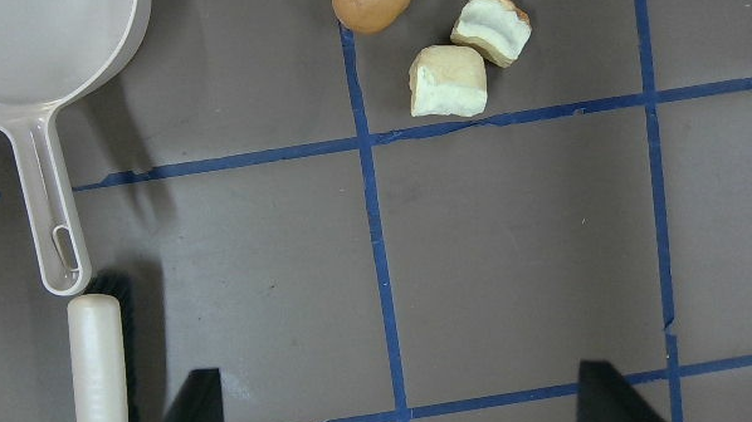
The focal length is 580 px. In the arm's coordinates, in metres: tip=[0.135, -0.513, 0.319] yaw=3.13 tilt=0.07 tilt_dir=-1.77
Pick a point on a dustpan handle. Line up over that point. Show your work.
Dustpan handle: at (63, 258)
Where the gripper would land: (363, 221)
Gap right in the image ≈ -0.208 m
Gap up in the image ≈ -0.009 m
Image right, in the arm's axes = (cos(yaw), sin(yaw)) = (cos(3.13), sin(3.13)) = (-1.000, 0.012)
Image up, in the arm's axes = (-sin(yaw), cos(yaw)) = (-0.012, -1.000)
Move = gap right × image right + gap up × image up = -0.208 × (-1.000, 0.012) + (-0.009) × (-0.012, -1.000) = (0.208, 0.007) m
New position = tip + move = (0.135, -0.513) + (0.208, 0.007) = (0.343, -0.506) m
Length of the move = √(0.208² + 0.007²) = 0.208 m
Lined up to begin with (within 0.02 m)? 0.208 ≥ 0.02, so no
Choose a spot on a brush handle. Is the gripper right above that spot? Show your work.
Brush handle: at (93, 314)
Where the gripper would land: (363, 221)
Gap right in the image ≈ -0.201 m
Gap up in the image ≈ -0.057 m
Image right, in the arm's axes = (cos(yaw), sin(yaw)) = (cos(3.13), sin(3.13)) = (-1.000, 0.012)
Image up, in the arm's axes = (-sin(yaw), cos(yaw)) = (-0.012, -1.000)
Move = gap right × image right + gap up × image up = -0.201 × (-1.000, 0.012) + (-0.057) × (-0.012, -1.000) = (0.202, 0.055) m
New position = tip + move = (0.135, -0.513) + (0.202, 0.055) = (0.337, -0.458) m
Length of the move = √(0.202² + 0.055²) = 0.209 m
Lined up (within 0.02 m)? 0.209 ≥ 0.02, so no
